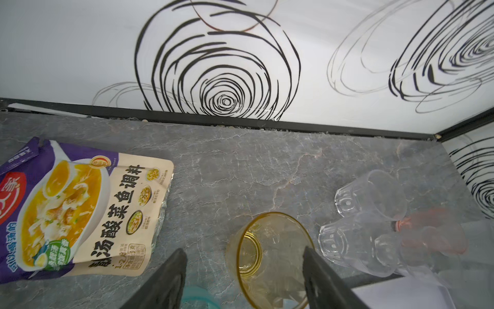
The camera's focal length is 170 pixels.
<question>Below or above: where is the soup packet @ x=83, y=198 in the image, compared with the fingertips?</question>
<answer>above</answer>
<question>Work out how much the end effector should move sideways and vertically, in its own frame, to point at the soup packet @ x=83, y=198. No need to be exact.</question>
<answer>left: 22 centimeters, down: 7 centimeters</answer>
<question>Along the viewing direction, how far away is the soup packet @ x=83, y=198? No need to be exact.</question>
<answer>24 centimeters</answer>
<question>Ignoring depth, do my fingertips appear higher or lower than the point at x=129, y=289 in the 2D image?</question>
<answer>higher</answer>
